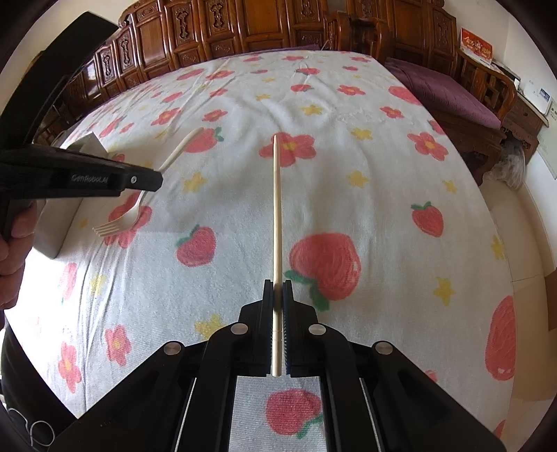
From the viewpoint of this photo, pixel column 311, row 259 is 14.3 centimetres away.
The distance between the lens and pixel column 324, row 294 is 13.1 centimetres.
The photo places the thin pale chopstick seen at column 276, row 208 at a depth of 15.4 centimetres.
